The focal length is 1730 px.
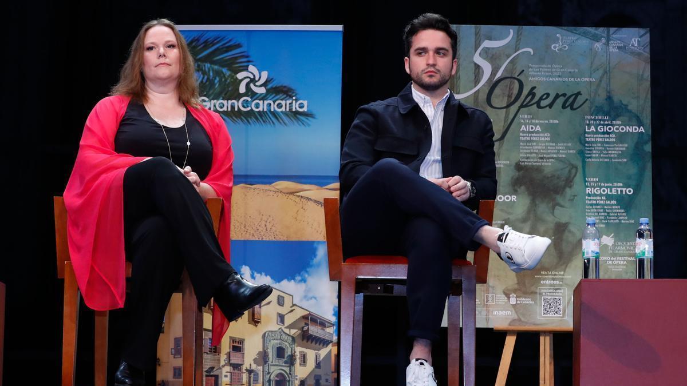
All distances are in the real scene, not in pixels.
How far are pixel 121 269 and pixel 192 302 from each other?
0.25 meters

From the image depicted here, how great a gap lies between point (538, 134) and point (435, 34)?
1.97m

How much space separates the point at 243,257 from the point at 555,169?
5.08ft

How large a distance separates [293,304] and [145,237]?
234 cm

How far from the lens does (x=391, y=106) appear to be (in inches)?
255

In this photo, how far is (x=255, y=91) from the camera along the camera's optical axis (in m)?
8.10

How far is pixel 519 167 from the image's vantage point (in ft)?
27.0

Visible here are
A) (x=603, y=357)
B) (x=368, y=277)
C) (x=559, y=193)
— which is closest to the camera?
(x=603, y=357)

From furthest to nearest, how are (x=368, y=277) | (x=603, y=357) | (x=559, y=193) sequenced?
(x=559, y=193), (x=368, y=277), (x=603, y=357)

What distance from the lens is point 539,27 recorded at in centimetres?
837

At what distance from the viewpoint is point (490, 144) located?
641 centimetres

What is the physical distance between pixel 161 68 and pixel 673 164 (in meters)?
3.06

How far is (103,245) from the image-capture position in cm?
562

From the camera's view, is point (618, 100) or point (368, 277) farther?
point (618, 100)

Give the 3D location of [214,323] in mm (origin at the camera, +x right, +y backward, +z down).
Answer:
(-441, -5918, 448)

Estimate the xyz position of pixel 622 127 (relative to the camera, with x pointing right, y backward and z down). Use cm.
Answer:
(132, -822, -31)

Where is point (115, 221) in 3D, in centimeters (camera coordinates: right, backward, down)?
(-74, -560, 9)

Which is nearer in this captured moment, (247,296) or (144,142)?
(247,296)

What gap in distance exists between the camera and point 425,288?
5.13m

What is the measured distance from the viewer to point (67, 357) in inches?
216

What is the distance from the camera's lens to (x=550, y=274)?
26.6ft

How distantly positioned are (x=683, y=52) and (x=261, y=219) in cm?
232

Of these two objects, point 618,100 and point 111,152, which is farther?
point 618,100
